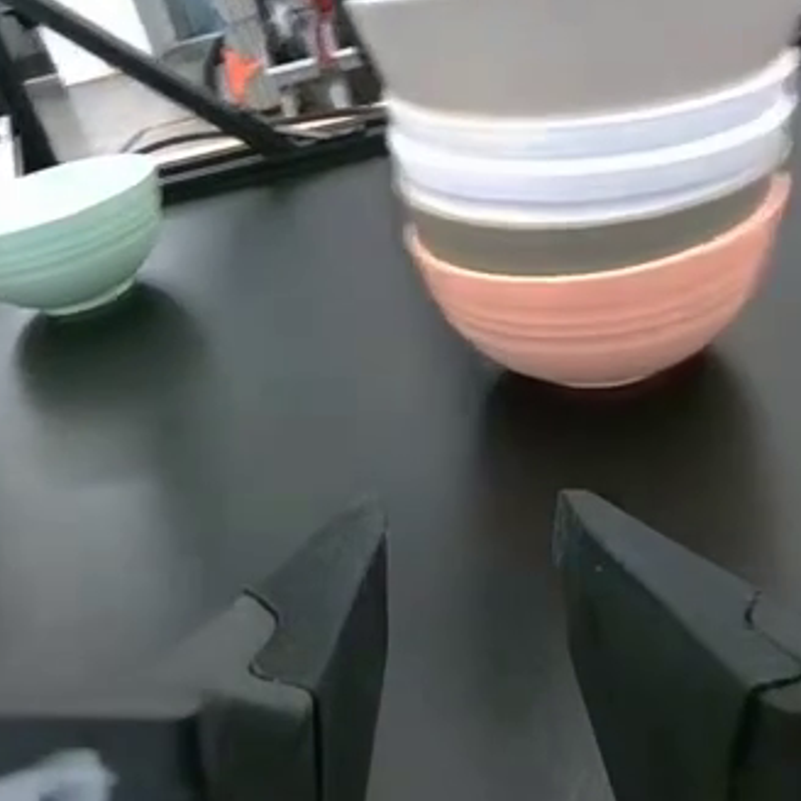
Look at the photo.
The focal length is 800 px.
the mint bowl at (54, 228) lateral displacement = 21.4 cm left
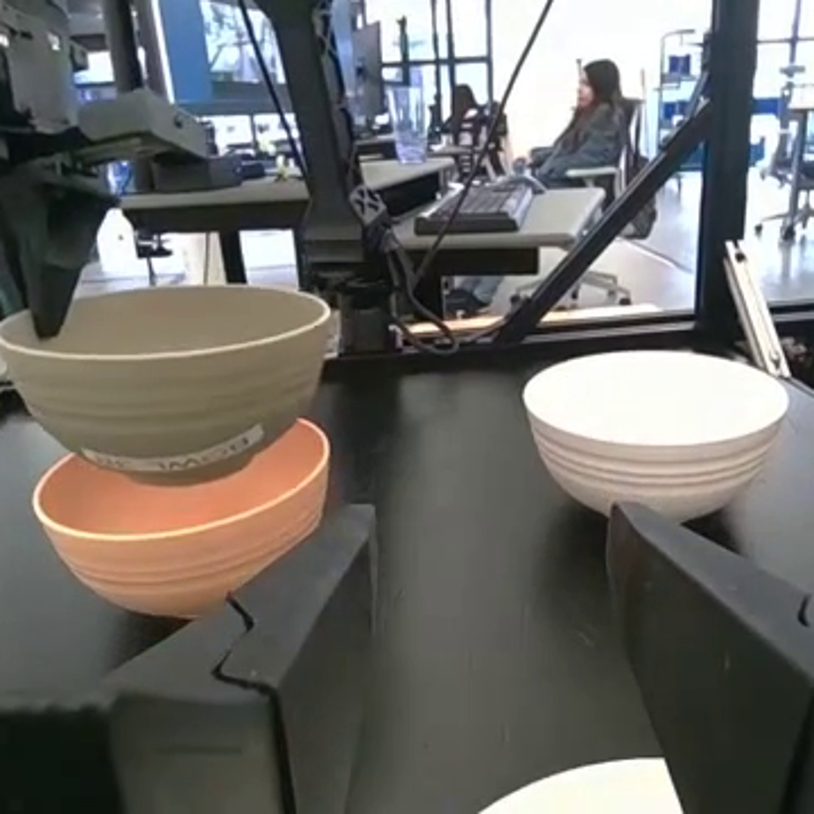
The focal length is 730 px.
the olive-brown bowl at (161, 371) lateral displacement = 11.3 cm left
